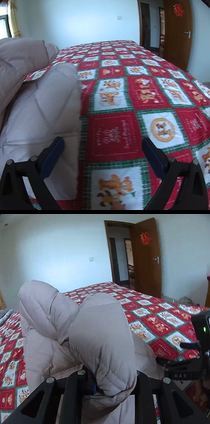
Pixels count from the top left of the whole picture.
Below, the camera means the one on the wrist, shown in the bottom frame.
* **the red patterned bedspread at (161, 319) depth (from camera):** 0.417 metres
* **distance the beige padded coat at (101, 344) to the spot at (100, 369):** 0.019 metres
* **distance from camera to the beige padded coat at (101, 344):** 0.073 metres
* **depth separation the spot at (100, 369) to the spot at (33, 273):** 1.578 metres
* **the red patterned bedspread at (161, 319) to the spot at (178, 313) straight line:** 0.132 metres
